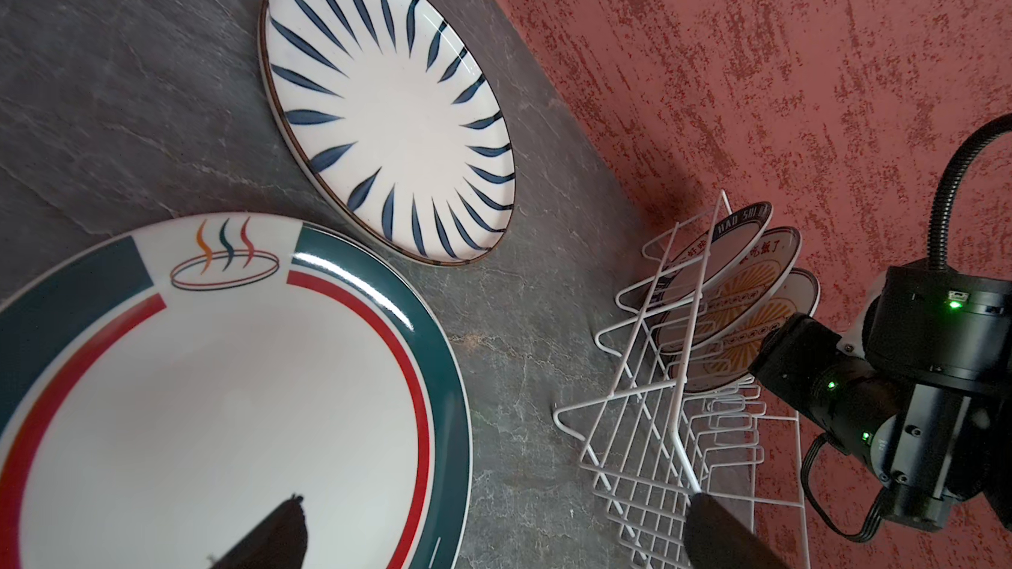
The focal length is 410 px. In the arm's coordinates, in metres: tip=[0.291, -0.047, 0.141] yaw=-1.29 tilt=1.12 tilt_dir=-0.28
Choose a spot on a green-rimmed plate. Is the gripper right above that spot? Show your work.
Green-rimmed plate: pixel (222, 369)
Where the gripper would land: (278, 501)
Error right in the image ≈ -0.031 m
Error up in the image ≈ 0.047 m
Image right, in the arm's axes = (cos(yaw), sin(yaw)) = (cos(-1.29), sin(-1.29)) = (0.277, -0.961)
Image up, in the arm's axes = (-sin(yaw), cos(yaw)) = (0.961, 0.277)
Move = error right · image right + error up · image up = -0.031 · (0.277, -0.961) + 0.047 · (0.961, 0.277) = (0.037, 0.043) m
New position = tip + move = (0.291, -0.047) + (0.037, 0.043) = (0.328, -0.004) m
Length of the move = √(0.037² + 0.043²) = 0.057 m
Lined up (within 0.02 m)? 0.057 ≥ 0.02, so no
